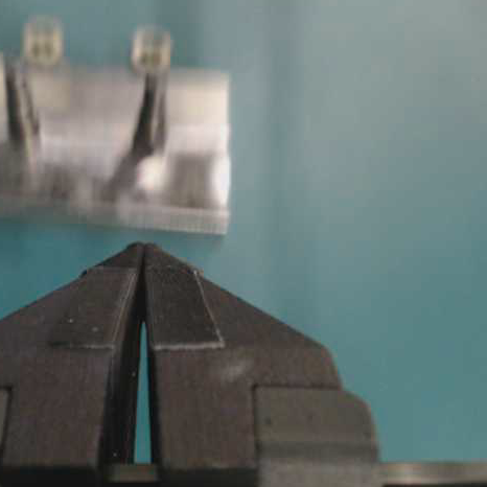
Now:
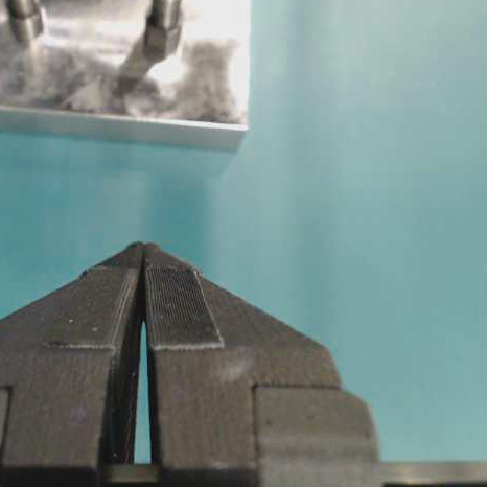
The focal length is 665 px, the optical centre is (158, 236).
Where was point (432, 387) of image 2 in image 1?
hidden
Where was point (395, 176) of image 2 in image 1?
[368, 255]
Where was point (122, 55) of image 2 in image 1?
[114, 149]
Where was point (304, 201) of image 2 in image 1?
[285, 280]
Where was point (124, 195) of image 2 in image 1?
hidden
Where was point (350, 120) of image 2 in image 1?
[324, 206]
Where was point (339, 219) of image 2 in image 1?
[318, 297]
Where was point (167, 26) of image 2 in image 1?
[154, 123]
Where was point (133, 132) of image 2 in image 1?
[124, 218]
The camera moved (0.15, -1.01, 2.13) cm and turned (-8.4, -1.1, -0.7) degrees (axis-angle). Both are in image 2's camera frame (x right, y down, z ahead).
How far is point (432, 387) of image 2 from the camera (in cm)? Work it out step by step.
Match in image 1: hidden, so can't triangulate
Depth by eye ~ 30.9 cm
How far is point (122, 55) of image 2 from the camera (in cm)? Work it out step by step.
Match in image 1: (114, 149)
Lens distortion: small
Corrected for the turn = (114, 149) rotated by (8.4, 1.1, 0.7) degrees = (127, 47)
Disparity in y = 47 - 55 = -8 px, too small to triangulate
Depth by eye ~ 33.5 cm
